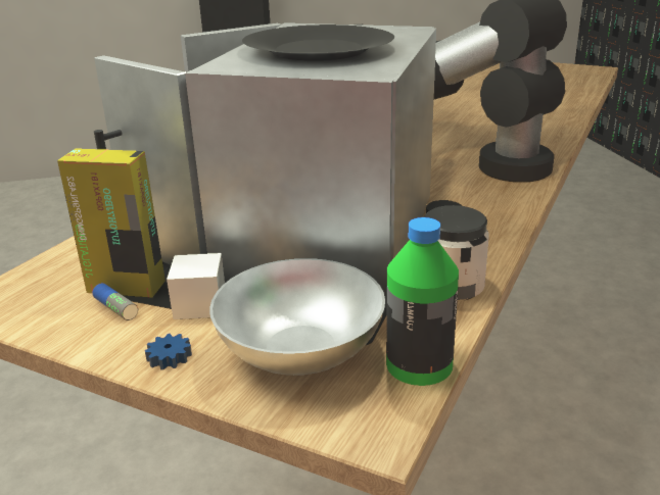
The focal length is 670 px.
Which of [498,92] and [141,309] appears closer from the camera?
[141,309]

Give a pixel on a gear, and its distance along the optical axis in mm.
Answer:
(168, 351), 719 mm

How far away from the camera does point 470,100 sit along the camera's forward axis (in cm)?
159.3

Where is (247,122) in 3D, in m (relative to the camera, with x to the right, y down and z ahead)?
(-0.093, -0.140, 0.754)

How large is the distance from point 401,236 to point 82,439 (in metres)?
1.494

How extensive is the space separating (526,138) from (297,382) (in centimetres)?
65.4

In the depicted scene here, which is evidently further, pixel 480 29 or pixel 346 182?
pixel 480 29

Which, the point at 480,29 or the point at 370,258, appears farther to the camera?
the point at 480,29

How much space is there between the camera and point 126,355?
29.02 inches

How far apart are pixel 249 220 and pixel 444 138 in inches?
25.93

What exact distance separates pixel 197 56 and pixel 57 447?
140.4 cm

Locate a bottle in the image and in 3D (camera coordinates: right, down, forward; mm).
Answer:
(421, 307), at (86, 57, 633)

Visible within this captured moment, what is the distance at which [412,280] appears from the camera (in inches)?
24.65

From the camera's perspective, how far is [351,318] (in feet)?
2.475

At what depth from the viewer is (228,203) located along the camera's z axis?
0.810m

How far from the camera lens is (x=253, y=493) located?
1764 millimetres

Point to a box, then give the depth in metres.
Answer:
(113, 219), 0.796 metres

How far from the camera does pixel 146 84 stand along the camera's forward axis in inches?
30.99

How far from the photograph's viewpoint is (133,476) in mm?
1832

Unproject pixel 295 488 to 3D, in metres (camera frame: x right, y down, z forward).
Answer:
(-0.089, 0.629, 1.773)

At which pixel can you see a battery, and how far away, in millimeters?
(115, 301), 798 millimeters
